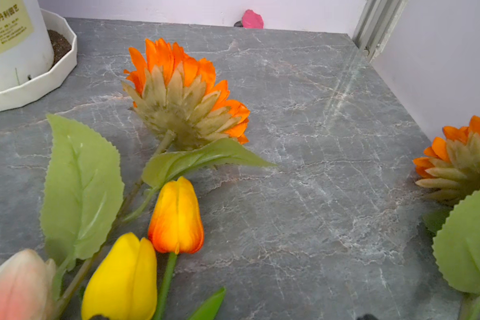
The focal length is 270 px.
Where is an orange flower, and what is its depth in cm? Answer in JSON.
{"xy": [180, 102], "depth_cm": 18.0}
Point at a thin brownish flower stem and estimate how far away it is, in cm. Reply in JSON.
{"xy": [86, 267], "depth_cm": 14.7}
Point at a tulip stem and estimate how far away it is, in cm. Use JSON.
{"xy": [172, 256], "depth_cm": 15.8}
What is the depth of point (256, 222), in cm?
19.6
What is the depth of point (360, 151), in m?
0.252
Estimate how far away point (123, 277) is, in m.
0.132
